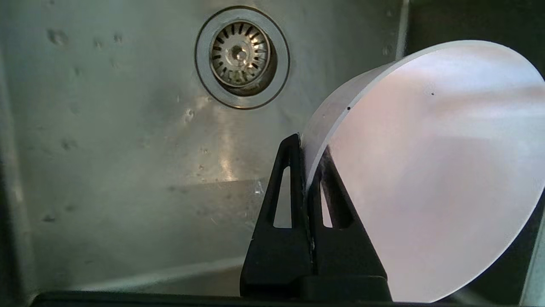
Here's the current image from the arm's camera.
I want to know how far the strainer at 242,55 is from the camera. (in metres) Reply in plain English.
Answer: Looking through the camera, the strainer at 242,55 is about 0.324 metres away.
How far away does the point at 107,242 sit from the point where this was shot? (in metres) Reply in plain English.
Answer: The distance from the camera to the point at 107,242 is 0.312 metres.
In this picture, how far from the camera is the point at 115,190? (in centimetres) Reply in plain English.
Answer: The point at 115,190 appears at a camera distance of 30.2 centimetres.
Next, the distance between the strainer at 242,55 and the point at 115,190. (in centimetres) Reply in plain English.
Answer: Going straight from the strainer at 242,55 to the point at 115,190 covers 21.0 centimetres.
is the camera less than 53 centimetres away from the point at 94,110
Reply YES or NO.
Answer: YES
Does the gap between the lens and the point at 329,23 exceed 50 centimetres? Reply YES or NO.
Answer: NO
